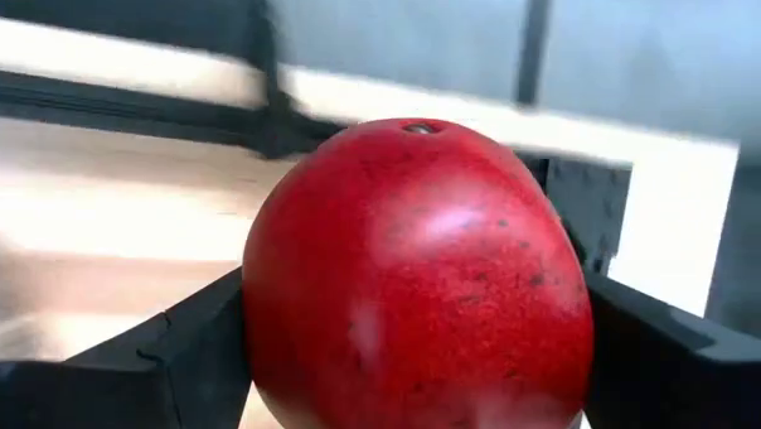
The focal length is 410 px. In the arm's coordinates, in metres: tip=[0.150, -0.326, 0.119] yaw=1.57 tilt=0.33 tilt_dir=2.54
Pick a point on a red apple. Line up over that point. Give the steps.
Red apple: at (420, 278)
Where the gripper would land: (405, 273)
Offset right in the picture ~ -0.011 m, ignoring height (the point only appears right of the landing spot because of the viewpoint)
Offset up in the picture ~ 0.011 m
Picture right, in the arm's axes = (cos(yaw), sin(yaw)) = (cos(1.57), sin(1.57)) = (0.001, 1.000)
Picture up, in the arm's axes = (-sin(yaw), cos(yaw)) = (-1.000, 0.001)
Move = offset right * picture right + offset up * picture up = -0.011 * (0.001, 1.000) + 0.011 * (-1.000, 0.001) = (-0.011, -0.011) m
New position = tip + move = (0.150, -0.326) + (-0.011, -0.011) = (0.139, -0.337) m
Distance to move = sqrt((-0.011)**2 + (-0.011)**2) = 0.016 m
Lined up already (within 0.02 m)? 0.016 < 0.02, so yes
